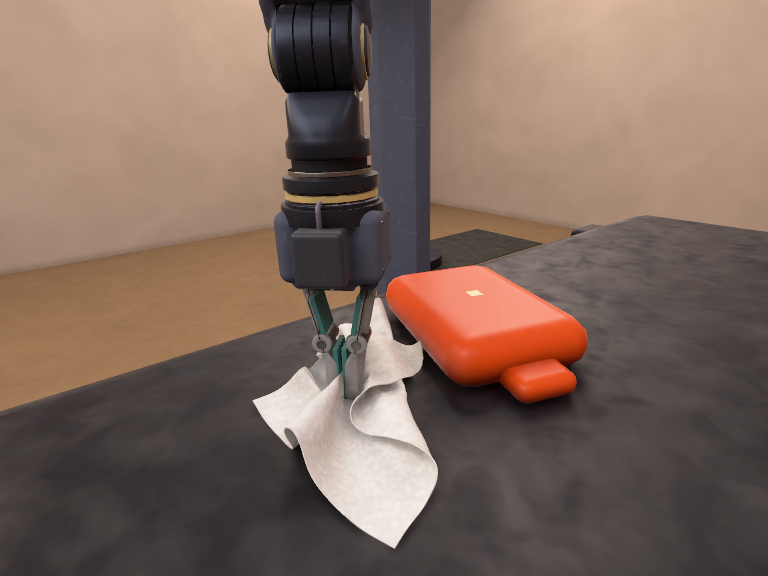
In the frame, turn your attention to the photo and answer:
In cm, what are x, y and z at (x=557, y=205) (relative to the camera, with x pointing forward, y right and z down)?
(294.7, 113.2, -53.8)

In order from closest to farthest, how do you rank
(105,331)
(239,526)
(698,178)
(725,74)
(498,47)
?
(239,526) < (105,331) < (725,74) < (698,178) < (498,47)

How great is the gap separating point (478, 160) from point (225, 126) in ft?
5.873

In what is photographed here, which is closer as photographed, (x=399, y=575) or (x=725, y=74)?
(x=399, y=575)

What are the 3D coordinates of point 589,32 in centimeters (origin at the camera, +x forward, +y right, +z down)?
(253.1, 115.2, -143.2)

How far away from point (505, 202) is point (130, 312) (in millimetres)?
2498

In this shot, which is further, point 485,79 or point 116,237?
point 485,79

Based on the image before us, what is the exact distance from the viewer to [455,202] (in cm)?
367.8

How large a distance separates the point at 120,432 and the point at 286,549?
0.559ft

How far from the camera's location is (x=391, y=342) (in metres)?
0.422

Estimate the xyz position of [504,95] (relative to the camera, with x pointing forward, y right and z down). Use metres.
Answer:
(3.069, 0.819, -1.308)

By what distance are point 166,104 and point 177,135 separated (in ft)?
0.573

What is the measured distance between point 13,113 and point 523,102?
2.869 meters

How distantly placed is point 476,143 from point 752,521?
3.380m

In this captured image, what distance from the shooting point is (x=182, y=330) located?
5.480 ft

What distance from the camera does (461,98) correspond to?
11.063 ft

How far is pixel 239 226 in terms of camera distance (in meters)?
3.073

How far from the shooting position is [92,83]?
2.393 meters

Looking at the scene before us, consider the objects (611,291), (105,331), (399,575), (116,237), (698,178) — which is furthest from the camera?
(116,237)

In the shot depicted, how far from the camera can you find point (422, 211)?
0.714m

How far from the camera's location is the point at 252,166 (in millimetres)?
3017

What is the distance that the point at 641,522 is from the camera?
240 mm
